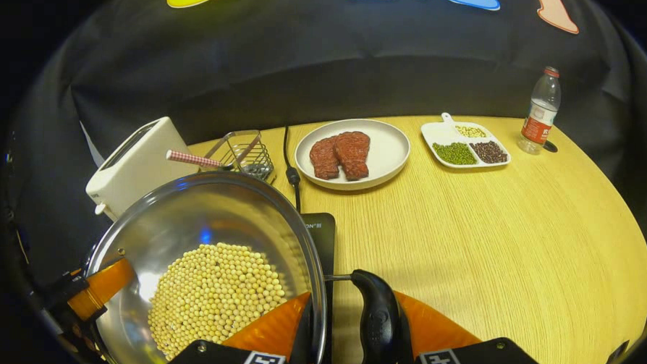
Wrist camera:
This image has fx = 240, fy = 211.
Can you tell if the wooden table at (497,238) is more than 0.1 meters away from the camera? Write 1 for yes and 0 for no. 1
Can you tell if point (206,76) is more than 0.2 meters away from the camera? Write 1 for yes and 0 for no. 1
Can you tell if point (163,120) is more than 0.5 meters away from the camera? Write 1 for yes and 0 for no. 0
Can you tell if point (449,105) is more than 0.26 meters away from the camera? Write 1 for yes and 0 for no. 1
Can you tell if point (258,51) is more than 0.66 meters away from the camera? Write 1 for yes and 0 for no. 0
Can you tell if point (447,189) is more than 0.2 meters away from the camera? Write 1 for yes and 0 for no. 1
